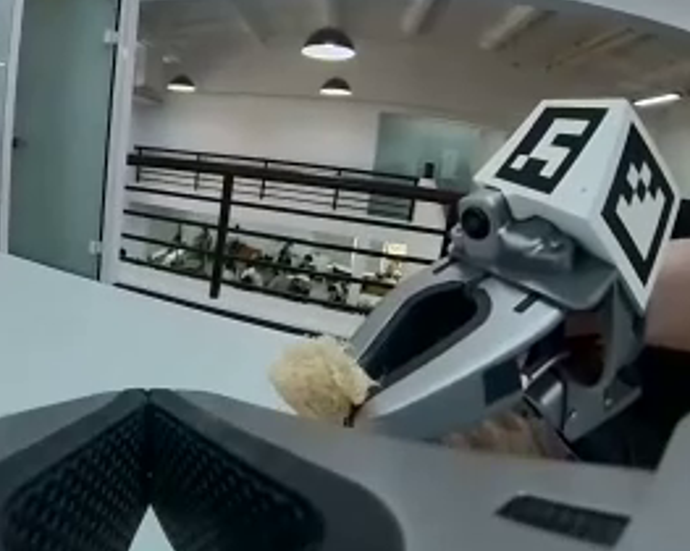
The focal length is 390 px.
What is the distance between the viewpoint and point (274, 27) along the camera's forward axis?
10.327 feet

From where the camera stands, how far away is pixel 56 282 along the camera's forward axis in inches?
24.74

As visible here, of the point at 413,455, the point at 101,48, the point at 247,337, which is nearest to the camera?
the point at 413,455

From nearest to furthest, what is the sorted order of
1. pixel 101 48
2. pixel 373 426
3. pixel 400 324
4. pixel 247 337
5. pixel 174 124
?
pixel 373 426 < pixel 400 324 < pixel 247 337 < pixel 101 48 < pixel 174 124

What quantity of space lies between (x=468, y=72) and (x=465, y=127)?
0.485 metres

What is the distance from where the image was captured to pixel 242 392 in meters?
0.505

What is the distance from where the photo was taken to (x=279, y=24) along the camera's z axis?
3106 mm

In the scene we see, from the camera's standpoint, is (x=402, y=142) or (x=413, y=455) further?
(x=402, y=142)

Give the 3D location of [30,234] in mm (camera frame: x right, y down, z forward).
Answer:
(-1573, -161, 1577)

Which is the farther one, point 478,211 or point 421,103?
point 421,103

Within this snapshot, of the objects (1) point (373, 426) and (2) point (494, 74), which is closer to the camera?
(1) point (373, 426)

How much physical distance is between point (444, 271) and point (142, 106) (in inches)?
158.74

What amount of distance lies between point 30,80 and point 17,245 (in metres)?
0.906

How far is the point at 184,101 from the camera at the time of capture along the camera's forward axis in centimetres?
342.0

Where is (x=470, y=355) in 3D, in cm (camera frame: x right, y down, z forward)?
(5.5, 3.4, 18.9)

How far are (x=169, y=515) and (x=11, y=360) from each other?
18.33 inches

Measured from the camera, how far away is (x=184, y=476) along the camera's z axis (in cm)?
9.4

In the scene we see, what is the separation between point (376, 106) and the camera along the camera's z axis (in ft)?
11.703

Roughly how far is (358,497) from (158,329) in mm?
592

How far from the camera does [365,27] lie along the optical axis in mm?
3186

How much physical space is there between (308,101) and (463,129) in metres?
1.417

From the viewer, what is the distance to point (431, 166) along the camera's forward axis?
3.775 m

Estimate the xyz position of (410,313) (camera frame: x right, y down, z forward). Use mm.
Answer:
(36, 21, 240)
